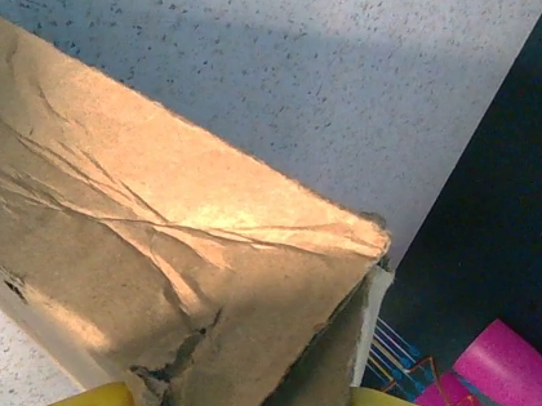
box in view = Yes
